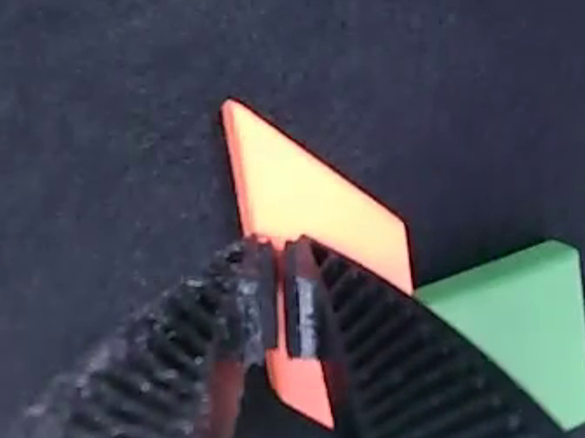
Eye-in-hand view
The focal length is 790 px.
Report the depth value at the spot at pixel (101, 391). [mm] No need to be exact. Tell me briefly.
Its depth is about 99 millimeters.
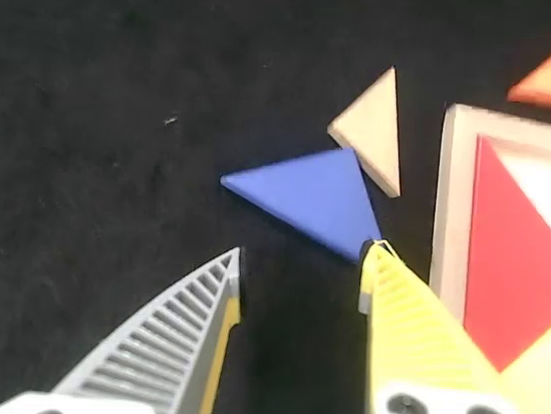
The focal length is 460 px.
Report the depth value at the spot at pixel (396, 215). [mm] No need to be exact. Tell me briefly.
Its depth is about 168 millimeters.
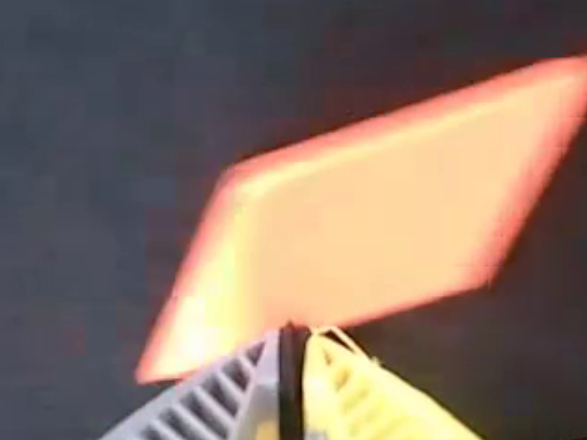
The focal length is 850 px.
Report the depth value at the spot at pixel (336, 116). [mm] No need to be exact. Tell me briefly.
Its depth is about 107 millimeters.
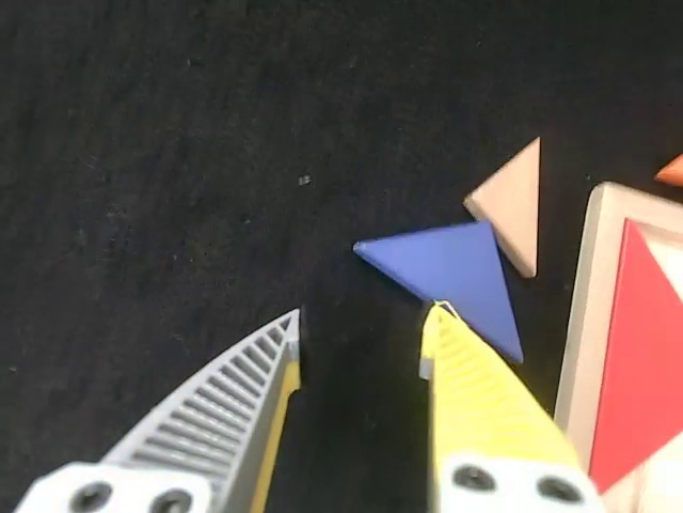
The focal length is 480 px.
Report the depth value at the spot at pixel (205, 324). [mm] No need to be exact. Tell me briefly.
Its depth is about 154 millimeters.
